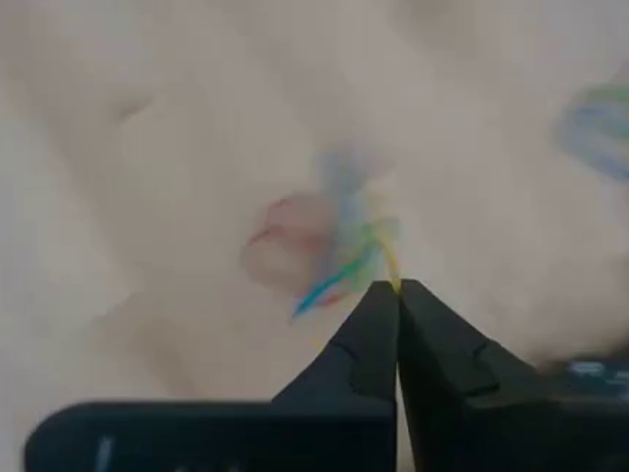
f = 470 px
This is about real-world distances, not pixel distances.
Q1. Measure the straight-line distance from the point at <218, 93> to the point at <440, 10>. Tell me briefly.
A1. Somewhere around 15.6 cm.

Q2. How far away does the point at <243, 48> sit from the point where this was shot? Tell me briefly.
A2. 29.9 cm from the camera.

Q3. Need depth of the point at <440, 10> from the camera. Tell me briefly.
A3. Close to 30.3 cm.

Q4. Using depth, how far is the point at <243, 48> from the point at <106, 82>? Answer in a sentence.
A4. That's roughly 8.8 cm.

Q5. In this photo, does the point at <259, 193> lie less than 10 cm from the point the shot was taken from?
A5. Nope

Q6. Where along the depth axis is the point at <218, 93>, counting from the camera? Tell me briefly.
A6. Maybe 30.0 cm.

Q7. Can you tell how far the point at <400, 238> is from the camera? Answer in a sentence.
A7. It's 31.1 cm away.

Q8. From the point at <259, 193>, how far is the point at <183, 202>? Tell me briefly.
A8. Looks like 4.8 cm.

